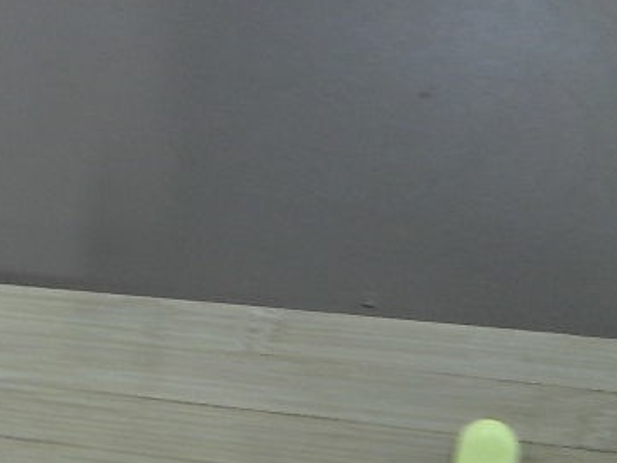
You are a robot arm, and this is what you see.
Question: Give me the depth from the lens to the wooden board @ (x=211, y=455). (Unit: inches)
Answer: 12.1 inches

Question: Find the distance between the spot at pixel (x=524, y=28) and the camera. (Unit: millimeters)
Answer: 355 millimeters

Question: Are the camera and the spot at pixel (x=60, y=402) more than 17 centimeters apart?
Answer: yep

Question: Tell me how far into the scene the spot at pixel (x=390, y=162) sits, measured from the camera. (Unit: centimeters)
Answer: 34.7 centimeters

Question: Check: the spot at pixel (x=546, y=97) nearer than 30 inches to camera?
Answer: yep

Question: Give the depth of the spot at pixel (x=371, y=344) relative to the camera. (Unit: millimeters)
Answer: 315 millimeters

